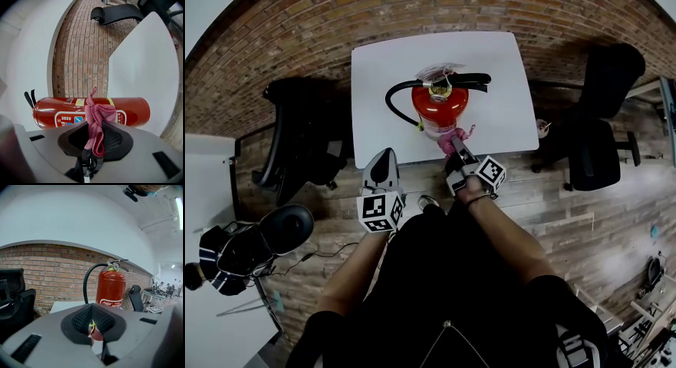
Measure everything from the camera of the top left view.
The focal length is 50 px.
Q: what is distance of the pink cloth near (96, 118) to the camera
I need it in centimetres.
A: about 9.6 cm
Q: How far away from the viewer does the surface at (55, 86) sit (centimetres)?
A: about 64.6 cm
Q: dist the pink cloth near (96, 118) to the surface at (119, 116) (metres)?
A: about 0.068 m
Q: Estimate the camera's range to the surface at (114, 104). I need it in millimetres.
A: about 142 mm
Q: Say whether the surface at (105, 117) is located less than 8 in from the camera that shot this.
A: yes
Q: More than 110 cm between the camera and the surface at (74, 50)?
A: no
